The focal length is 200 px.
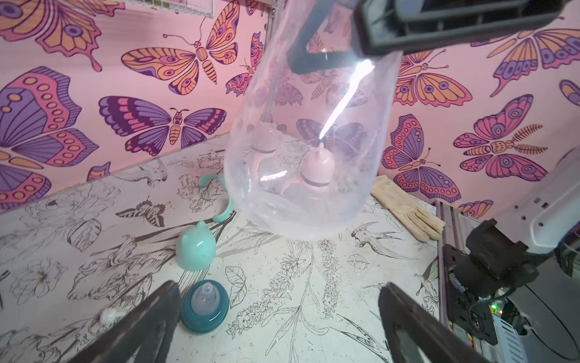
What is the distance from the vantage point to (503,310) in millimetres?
400

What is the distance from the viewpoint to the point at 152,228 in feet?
1.285

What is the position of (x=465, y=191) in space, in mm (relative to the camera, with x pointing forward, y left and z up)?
(613, -562, -37)

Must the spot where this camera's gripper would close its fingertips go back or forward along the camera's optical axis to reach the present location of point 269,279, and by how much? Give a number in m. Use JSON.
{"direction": "forward", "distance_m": 0.265}

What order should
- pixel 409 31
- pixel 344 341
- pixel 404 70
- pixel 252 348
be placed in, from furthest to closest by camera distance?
pixel 404 70, pixel 344 341, pixel 252 348, pixel 409 31

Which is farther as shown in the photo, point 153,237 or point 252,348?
point 153,237

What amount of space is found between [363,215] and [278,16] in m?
0.711

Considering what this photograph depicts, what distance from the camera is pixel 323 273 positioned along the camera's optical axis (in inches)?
15.31

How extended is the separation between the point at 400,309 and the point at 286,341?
277mm

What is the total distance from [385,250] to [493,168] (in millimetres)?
401

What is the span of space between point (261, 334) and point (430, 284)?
1.165ft

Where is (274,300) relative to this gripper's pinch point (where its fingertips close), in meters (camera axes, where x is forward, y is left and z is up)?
(0.239, 0.009, -0.138)

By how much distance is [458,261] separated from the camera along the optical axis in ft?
1.512

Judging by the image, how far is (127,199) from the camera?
0.432 metres

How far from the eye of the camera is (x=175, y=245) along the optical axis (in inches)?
14.72

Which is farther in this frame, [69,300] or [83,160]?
[83,160]

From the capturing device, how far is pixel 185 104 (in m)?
0.602

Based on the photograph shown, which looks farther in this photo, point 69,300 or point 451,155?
point 451,155

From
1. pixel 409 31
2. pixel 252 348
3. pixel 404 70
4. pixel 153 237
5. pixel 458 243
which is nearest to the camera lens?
pixel 409 31

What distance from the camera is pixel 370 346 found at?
31.1cm

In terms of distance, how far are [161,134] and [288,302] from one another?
526 mm

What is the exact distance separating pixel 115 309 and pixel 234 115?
2.128 ft

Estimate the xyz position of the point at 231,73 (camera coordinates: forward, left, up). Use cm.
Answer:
(70.3, 16.7, 33.9)

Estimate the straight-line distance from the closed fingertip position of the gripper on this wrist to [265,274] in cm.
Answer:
29.5

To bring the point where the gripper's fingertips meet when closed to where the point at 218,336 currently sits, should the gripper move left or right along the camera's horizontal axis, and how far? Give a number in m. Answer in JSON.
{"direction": "left", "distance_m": 0.085}

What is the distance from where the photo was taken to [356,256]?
1.429ft

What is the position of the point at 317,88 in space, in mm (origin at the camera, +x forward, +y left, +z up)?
(89, -16, 37)
